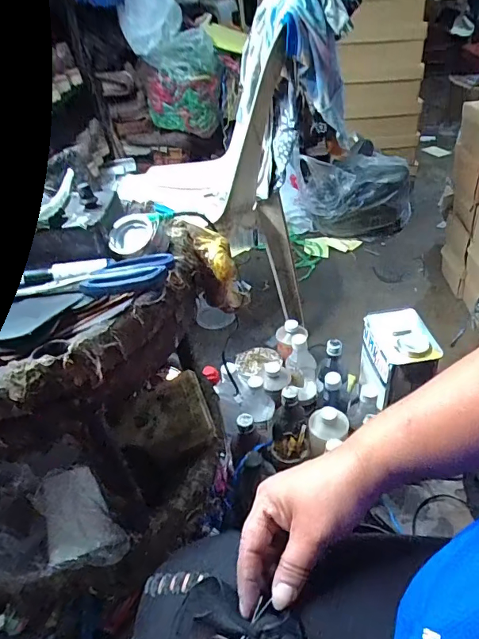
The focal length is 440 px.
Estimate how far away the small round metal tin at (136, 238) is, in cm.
46.0
